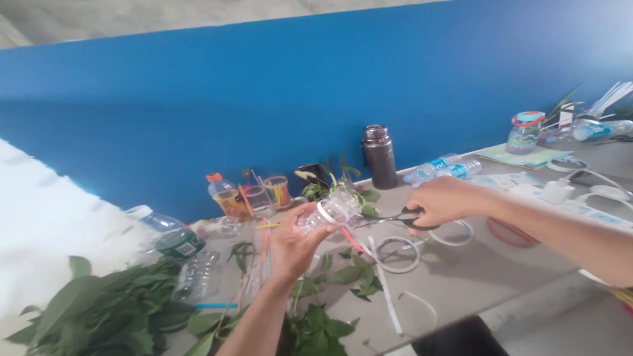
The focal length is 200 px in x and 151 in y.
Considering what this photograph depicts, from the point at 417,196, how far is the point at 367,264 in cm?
23.1

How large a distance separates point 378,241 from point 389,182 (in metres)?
0.251

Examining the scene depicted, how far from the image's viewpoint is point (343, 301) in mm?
352

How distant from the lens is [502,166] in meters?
0.558

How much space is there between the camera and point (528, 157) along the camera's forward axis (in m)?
0.541

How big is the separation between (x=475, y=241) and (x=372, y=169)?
0.343 metres

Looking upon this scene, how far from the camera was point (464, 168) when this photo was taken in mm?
524

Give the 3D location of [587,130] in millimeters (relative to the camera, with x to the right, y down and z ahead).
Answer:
(963, -223, 522)

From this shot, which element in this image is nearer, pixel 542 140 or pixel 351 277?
pixel 351 277

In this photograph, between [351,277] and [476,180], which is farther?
[476,180]

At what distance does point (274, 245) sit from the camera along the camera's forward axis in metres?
0.325

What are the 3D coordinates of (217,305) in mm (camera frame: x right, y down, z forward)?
(-173, 308, 426)

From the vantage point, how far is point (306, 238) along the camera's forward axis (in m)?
0.314

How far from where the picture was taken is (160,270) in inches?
20.14

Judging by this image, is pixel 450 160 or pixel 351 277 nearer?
pixel 351 277

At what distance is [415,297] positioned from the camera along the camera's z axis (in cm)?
31.8

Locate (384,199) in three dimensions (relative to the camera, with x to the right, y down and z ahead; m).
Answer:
(0.204, 0.086, 0.571)

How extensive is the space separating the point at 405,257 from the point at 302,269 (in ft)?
0.700

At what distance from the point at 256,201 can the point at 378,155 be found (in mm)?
409

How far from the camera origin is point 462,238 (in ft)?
1.251

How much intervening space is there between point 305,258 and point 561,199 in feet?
1.788
